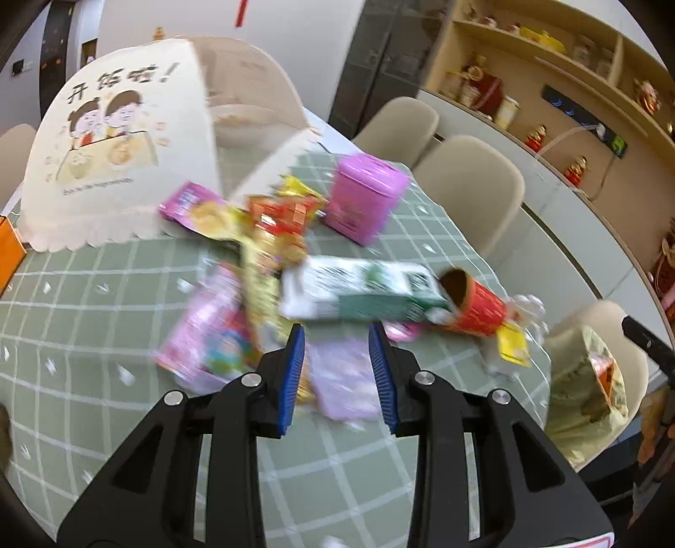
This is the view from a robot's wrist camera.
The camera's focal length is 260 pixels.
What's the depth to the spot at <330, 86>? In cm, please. Roughly 166.3 cm.
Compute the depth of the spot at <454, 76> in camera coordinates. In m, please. The spot at <454, 76> sits about 0.972 m away.
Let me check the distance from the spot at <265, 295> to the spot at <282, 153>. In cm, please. approx 33.3 cm
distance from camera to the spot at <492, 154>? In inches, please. About 28.6 in.
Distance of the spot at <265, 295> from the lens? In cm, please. 19.3 cm.
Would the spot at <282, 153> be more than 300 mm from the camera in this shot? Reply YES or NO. YES
